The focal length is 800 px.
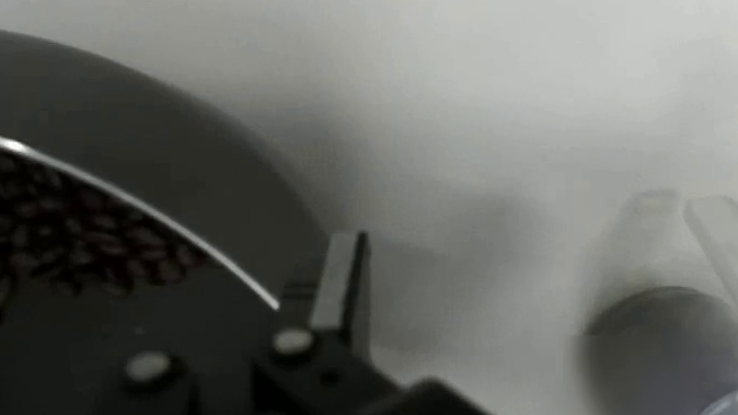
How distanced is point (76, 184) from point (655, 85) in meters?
0.197

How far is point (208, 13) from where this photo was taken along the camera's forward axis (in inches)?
9.95

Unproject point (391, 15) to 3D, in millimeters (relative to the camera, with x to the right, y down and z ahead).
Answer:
(7, -62, 255)

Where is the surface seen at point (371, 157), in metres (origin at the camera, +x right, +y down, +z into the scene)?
(0.001, -0.017, 0.276)

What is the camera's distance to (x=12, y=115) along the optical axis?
0.159 metres

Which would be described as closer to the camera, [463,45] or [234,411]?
[234,411]

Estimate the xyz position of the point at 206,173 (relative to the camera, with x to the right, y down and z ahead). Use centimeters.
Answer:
(-3.8, -0.8, 19.4)

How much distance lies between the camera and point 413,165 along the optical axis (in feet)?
0.911

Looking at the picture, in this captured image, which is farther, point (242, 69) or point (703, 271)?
point (703, 271)

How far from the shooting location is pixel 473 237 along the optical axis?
11.43 inches

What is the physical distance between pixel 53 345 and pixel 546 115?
0.192m

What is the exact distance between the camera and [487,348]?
31.1 cm

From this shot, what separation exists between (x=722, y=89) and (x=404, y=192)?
4.60 inches

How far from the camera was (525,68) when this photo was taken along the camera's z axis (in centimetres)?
26.5

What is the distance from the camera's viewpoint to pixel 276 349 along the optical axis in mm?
115

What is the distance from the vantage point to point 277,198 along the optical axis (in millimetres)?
216

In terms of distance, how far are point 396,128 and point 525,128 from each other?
4.5 centimetres

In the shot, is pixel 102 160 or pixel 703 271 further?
pixel 703 271

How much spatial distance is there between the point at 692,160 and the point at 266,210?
0.164m

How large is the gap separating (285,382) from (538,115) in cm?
18.6

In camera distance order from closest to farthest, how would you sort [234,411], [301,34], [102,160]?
[234,411], [102,160], [301,34]

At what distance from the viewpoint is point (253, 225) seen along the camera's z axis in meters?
0.192

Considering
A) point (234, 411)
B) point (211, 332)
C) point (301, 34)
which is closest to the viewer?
point (234, 411)
